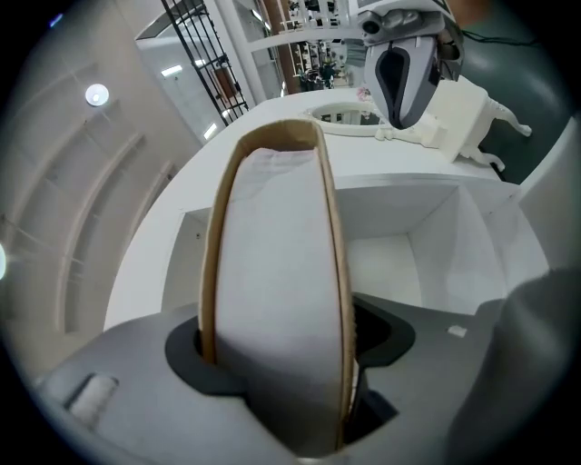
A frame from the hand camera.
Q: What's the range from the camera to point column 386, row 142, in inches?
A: 23.1 inches
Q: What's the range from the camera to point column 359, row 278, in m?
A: 0.348 metres
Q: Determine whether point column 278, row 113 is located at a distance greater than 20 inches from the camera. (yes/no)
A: Yes
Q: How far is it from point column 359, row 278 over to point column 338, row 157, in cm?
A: 53.0 centimetres
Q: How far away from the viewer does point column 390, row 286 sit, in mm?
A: 319 millimetres
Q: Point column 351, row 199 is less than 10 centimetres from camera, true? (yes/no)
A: No
